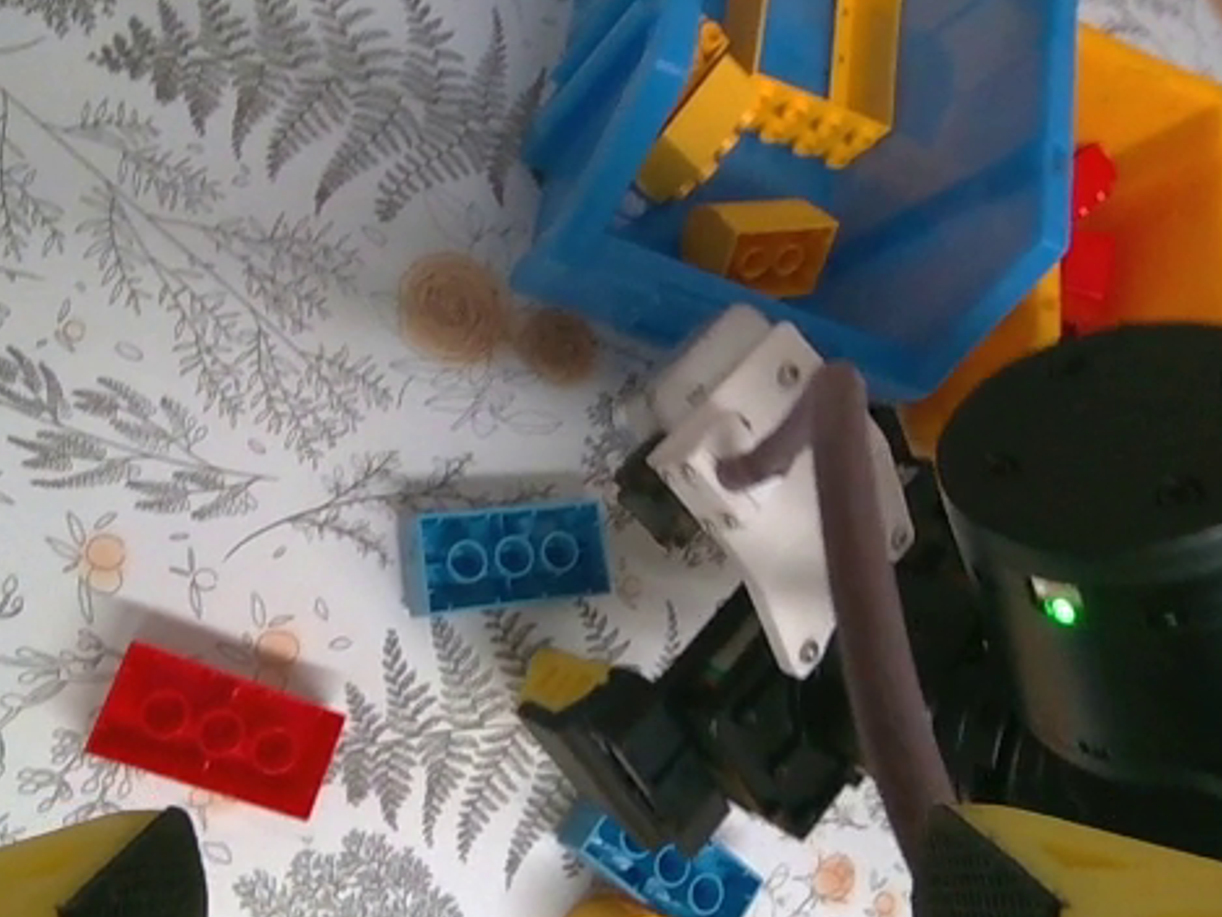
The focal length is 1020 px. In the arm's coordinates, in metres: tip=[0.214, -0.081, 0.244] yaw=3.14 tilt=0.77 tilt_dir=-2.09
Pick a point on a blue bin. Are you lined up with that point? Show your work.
Blue bin: pixel (952, 214)
Spot straight below the gripper: (233, 745)
Gap right in the picture ≈ 0.230 m
Gap up in the picture ≈ 0.175 m
Picture right, in the arm's axes = (cos(yaw), sin(yaw)) = (cos(3.14), sin(3.14)) = (-1.000, 0.002)
Picture up, in the arm's axes = (-sin(yaw), cos(yaw)) = (-0.002, -1.000)
Move = gap right × picture right + gap up × picture up = 0.230 × (-1.000, 0.002) + 0.175 × (-0.002, -1.000) = (-0.230, -0.175) m
Target = tip + move = (0.214, -0.081) + (-0.230, -0.175) = (-0.016, -0.256) m
Length of the move = √((-0.230)² + (-0.175)²) = 0.289 m
Lined up (within 0.02 m)? 0.289 ≥ 0.02, so no
